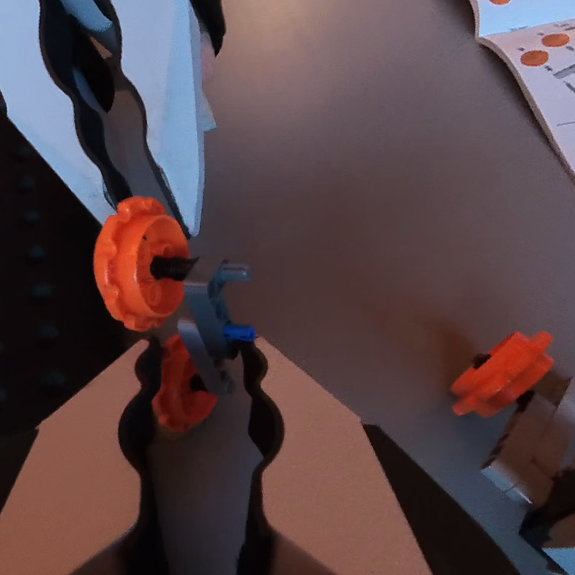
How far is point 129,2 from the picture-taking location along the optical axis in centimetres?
13.8

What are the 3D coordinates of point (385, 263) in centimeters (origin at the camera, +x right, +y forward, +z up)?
(4.4, 22.4, 0.8)

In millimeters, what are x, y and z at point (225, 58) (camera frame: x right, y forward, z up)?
(-43, 302, 137)

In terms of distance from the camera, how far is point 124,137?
0.258m

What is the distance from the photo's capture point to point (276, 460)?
8.1cm

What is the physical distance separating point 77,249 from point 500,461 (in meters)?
0.181

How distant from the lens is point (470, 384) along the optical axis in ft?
0.542

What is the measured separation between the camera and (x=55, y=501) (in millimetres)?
64

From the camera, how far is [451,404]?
18.6 cm

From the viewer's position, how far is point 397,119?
0.920 feet

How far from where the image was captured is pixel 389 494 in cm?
7.6

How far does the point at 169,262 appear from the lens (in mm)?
125

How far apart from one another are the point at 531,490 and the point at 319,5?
322 millimetres

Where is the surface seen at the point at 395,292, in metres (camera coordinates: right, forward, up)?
(0.047, 0.215, -0.006)
